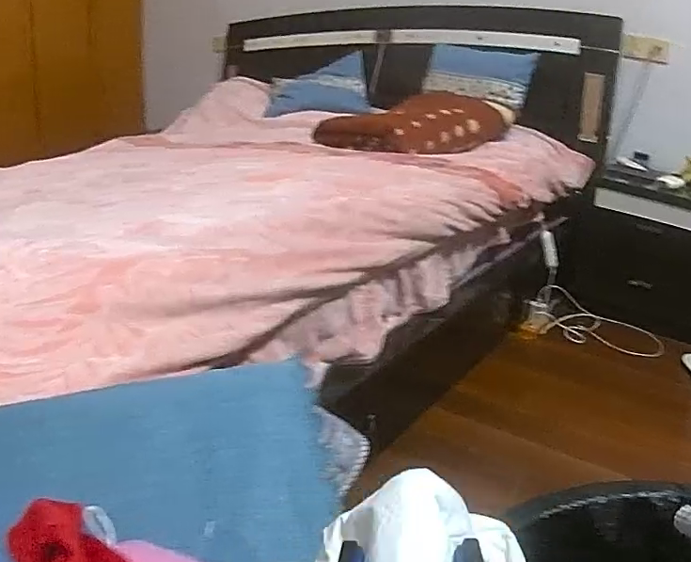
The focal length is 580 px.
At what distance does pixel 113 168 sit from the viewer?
1549 mm

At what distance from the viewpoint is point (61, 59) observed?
9.541 feet

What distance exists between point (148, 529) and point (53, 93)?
3308mm

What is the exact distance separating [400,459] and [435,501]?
3.517 ft

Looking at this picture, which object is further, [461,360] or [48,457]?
[461,360]

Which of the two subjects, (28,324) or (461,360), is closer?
(28,324)

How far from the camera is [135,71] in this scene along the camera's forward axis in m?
3.35

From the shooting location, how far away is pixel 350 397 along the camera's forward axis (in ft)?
3.19

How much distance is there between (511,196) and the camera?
1.38 meters

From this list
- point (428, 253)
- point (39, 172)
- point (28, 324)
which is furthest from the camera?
point (39, 172)

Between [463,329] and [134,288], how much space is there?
84.1 centimetres

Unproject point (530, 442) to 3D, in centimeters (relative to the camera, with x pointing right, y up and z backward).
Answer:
(40.3, -34.5, -117.3)

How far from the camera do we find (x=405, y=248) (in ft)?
3.56

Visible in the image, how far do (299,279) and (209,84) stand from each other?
2.59 metres

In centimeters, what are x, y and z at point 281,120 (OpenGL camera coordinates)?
(-24.7, 61.1, -212.7)

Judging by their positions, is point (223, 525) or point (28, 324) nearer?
point (223, 525)

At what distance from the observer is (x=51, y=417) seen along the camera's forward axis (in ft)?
1.46

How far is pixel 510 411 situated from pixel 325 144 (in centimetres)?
96.6

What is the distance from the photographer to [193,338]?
0.72m

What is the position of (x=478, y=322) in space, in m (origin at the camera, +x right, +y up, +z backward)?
(0.334, -0.100, -1.424)

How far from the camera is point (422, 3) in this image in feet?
7.30

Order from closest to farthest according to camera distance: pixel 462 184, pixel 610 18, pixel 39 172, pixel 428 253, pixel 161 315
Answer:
pixel 161 315, pixel 428 253, pixel 462 184, pixel 39 172, pixel 610 18

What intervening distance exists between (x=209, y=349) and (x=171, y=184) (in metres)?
0.65
